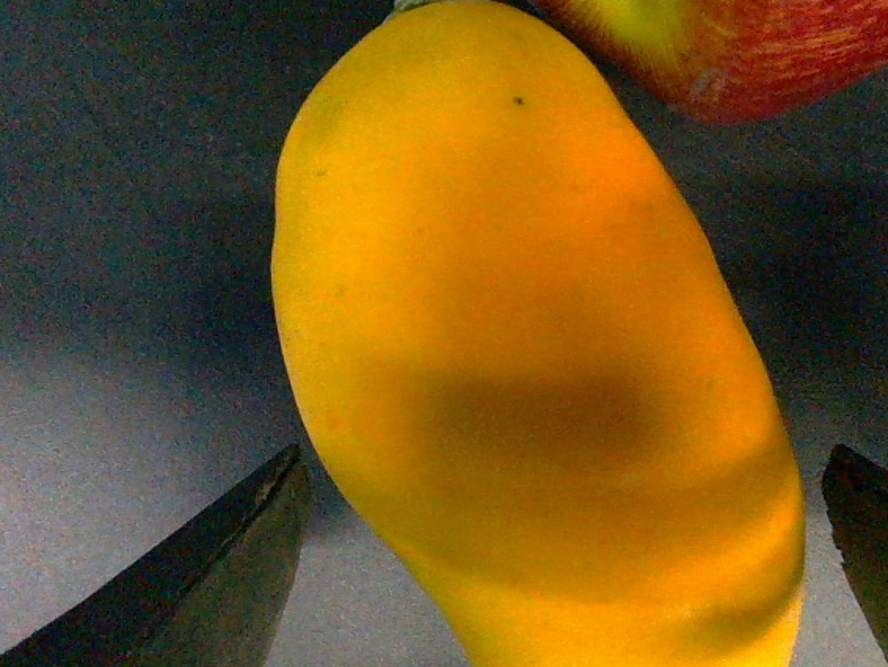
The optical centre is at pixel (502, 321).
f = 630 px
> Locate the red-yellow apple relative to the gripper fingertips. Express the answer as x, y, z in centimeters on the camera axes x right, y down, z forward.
(2.1, -5.6, -3.2)
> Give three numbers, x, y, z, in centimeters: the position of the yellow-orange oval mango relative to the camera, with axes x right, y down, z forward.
(0.4, 0.1, 7.2)
